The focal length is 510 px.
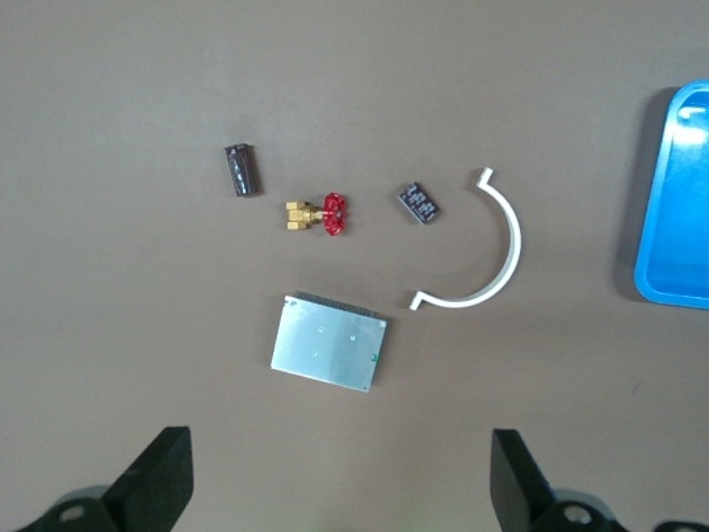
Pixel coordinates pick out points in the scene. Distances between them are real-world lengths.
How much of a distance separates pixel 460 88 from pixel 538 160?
0.430ft

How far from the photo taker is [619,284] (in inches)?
24.98

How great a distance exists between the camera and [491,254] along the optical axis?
0.643 meters

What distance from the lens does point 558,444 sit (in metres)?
0.677

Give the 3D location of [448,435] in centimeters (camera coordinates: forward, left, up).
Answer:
(68.8, -12.8, -23.1)

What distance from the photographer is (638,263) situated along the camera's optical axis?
1.962ft

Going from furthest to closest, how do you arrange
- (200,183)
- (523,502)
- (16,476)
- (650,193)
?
(16,476), (200,183), (650,193), (523,502)

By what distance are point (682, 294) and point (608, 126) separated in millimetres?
224

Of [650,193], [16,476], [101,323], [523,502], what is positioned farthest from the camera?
[16,476]

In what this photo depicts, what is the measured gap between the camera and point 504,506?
13.1 cm

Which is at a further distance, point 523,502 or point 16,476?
point 16,476

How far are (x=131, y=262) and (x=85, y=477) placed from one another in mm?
330

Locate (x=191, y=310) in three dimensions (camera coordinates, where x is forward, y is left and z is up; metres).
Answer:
(0.690, 0.219, -0.060)

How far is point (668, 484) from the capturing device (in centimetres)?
67.3

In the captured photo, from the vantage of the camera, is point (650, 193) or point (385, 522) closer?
point (650, 193)

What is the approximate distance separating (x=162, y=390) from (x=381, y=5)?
57.9 cm

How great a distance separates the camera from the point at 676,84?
0.588 meters

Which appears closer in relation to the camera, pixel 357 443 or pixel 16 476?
pixel 357 443

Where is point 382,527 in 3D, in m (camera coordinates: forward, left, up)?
(0.719, -0.041, -0.371)

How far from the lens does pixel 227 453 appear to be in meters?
0.721

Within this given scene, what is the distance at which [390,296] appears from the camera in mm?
663

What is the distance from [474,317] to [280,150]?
1.075 ft

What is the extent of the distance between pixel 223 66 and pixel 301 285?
29.0 cm
